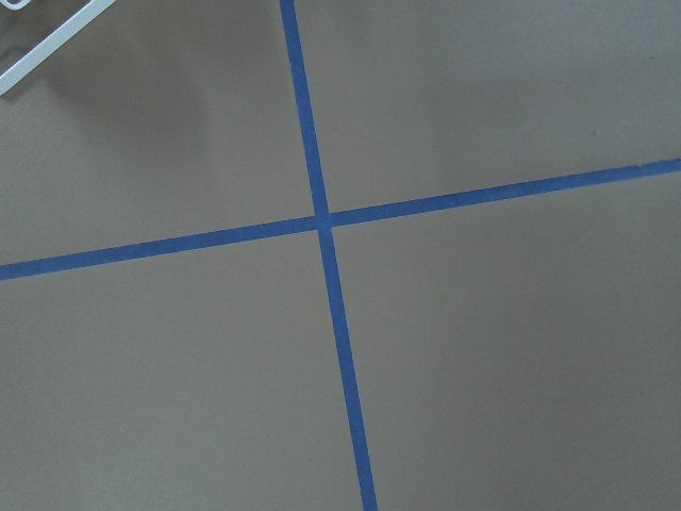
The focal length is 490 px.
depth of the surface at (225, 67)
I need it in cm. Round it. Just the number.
34

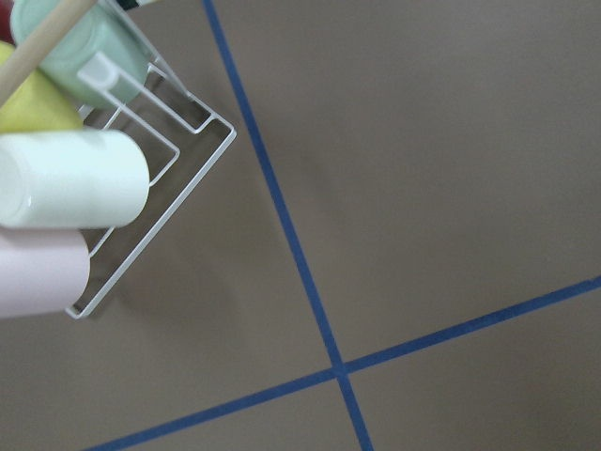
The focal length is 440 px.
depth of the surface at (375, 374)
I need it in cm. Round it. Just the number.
37

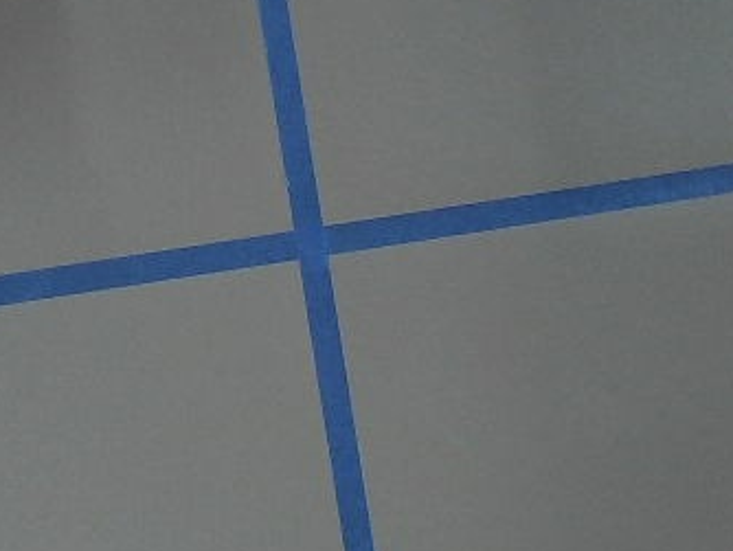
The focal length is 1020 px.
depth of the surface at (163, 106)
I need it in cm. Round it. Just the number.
34

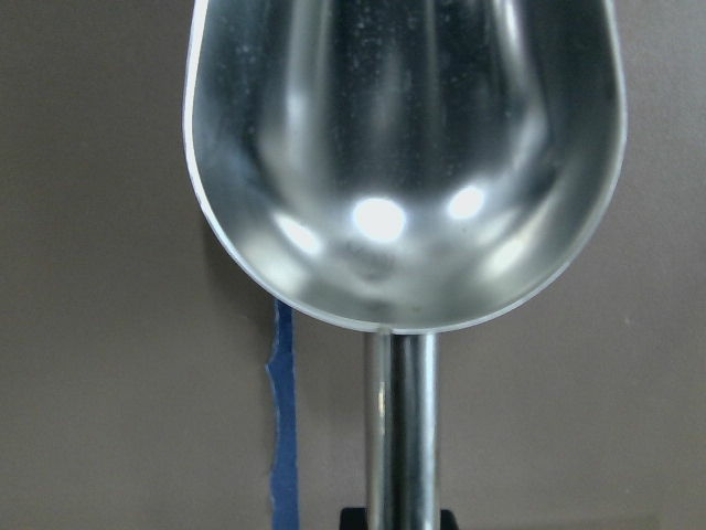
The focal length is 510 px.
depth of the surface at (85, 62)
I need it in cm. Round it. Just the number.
15

